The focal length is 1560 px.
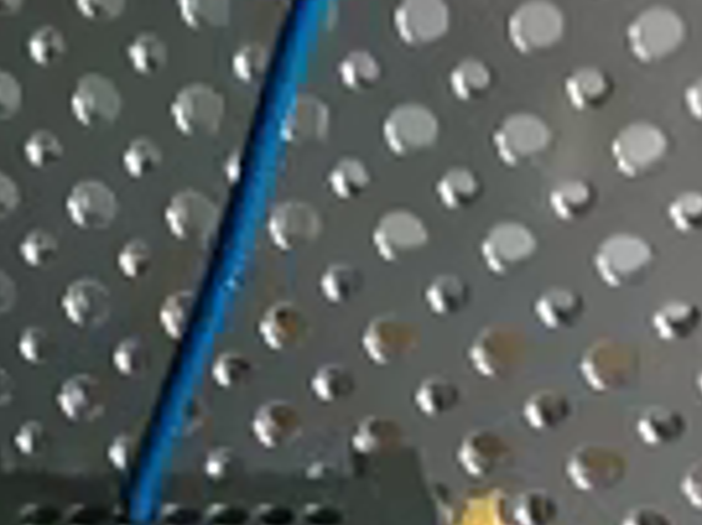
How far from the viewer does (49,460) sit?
0.313 meters

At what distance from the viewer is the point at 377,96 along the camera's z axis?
0.289 metres

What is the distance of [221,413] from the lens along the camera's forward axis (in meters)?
0.306

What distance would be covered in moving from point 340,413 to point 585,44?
82 millimetres

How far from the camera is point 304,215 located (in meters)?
0.298

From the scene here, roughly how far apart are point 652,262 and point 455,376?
41mm

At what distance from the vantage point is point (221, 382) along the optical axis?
305 mm

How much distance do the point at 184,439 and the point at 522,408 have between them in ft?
0.217

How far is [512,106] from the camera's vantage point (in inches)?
11.30

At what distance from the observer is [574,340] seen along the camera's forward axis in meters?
0.294

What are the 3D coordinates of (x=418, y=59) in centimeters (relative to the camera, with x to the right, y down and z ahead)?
(1.2, -3.6, 28.7)

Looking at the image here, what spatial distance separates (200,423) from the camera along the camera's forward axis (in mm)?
308

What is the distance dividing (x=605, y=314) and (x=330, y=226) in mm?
53

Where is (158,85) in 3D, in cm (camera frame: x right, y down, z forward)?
(-3.6, -3.3, 29.4)

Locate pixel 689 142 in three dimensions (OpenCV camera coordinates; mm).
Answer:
(58, -21, 284)

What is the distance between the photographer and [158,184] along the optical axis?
29.8 centimetres

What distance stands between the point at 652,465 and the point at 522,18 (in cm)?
8.5

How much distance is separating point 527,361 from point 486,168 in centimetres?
3.7
